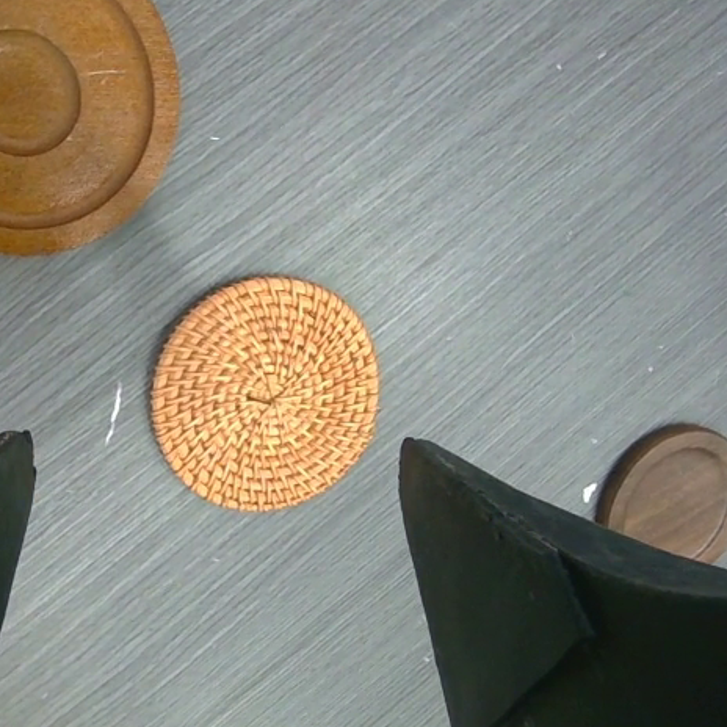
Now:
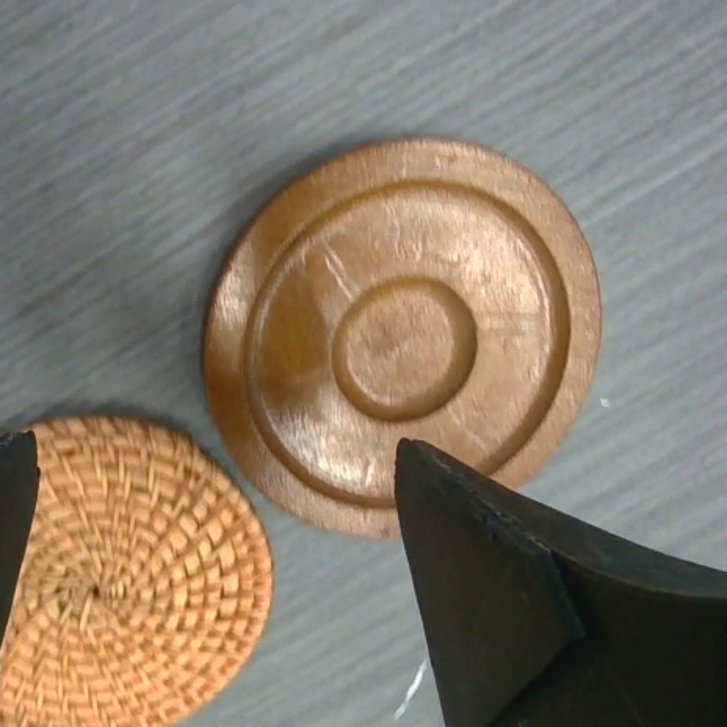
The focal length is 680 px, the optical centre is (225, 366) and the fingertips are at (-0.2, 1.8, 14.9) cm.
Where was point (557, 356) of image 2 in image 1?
[147, 90]
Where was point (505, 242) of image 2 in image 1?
out of view
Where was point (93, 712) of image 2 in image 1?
out of view
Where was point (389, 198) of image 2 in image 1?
out of view
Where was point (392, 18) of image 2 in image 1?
out of view
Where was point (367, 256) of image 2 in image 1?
out of view
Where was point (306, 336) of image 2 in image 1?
out of view
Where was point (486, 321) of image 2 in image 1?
[84, 68]
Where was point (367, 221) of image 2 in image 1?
out of view
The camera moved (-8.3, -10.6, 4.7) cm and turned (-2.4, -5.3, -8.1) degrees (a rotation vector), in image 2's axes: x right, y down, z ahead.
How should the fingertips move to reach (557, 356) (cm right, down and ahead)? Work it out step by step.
In image 1: (147, 90)
Lens distortion: small
Corrected for the turn = (147, 90) rotated by (2.4, 5.3, 8.1) degrees = (251, 53)
Shift in x = 251 - 557 = -306 px
Pixels from centre = 251 - 225 = 26 px
Depth = (focal length * move right - pixels from centre * move ahead) / shift = (680 * (-8.3) - 26 * 4.7) / (-306) = (-5644 - 122.2) / (-306) = -5766.2 / (-306) = 18.8 cm
Right of the camera = (x - centre x) * depth / focal length = (557 - 225) * 18.8 / 680 = 9.2 cm
Down from the camera = (y - centre y) * depth / focal length = (356 - 366) * 18.8 / 680 = -0.3 cm
Offset = (right, down, depth) - fingertips = (9.2, -0.3, 18.8) - (-0.2, 1.8, 14.9) = (9.4, -2.1, 3.9) cm
Between the fingers? no
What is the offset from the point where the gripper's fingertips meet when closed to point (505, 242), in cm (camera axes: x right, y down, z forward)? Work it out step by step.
In image 1: out of view, so can't triangulate
Depth ≈ 17.7 cm
Right of the camera = (x - centre x) * depth / focal length = (505 - 225) * 17.7 / 680 = 7.3 cm
Down from the camera = (y - centre y) * depth / focal length = (242 - 366) * 17.7 / 680 = -3.2 cm
Offset = (right, down, depth) - fingertips = (7.3, -3.2, 17.7) - (-0.2, 1.8, 14.9) = (7.5, -5.0, 2.8) cm
Between the fingers? no
